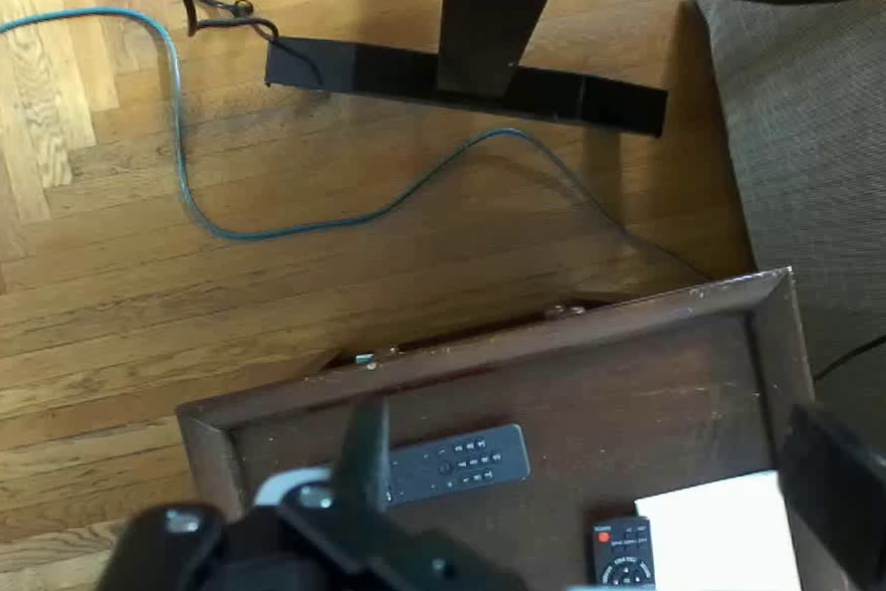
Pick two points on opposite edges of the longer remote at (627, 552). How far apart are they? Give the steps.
Actual span ≈ 5.3 cm
Endpoints: (588, 555), (652, 551)
Span in the image = √((652 - 588)² + (555 - 551)²) = 64 px
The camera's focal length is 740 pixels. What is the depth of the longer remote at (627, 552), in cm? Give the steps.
Depth = focal length × actual span / span in the image = 740 × 5.3 / 64 = 61.3 cm
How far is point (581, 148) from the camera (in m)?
1.261
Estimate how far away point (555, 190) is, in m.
1.264
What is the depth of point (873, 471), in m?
0.128
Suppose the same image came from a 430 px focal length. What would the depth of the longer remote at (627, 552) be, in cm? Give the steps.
Depth = focal length × actual span / span in the image = 430 × 5.3 / 64 = 35.6 cm
